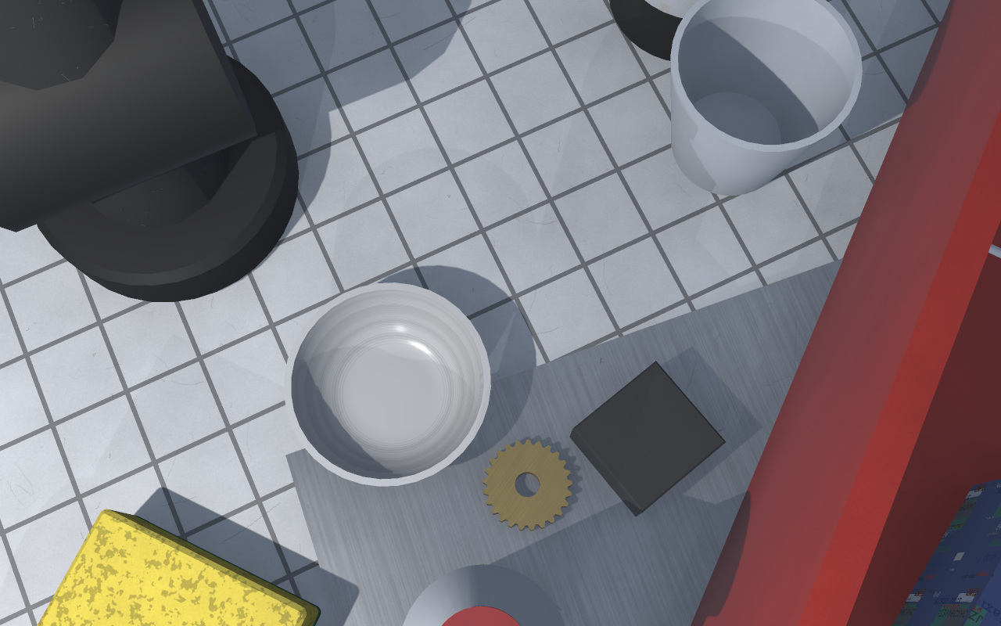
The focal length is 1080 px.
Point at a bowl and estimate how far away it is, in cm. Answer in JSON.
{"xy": [387, 384], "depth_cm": 47.7}
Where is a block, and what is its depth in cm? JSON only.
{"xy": [646, 438], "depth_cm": 44.9}
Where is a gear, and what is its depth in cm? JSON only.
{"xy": [541, 470], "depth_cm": 46.4}
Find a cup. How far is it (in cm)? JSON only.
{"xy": [757, 88], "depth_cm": 50.6}
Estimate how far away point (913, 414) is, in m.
0.308
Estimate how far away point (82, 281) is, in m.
0.497
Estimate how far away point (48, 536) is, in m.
0.468
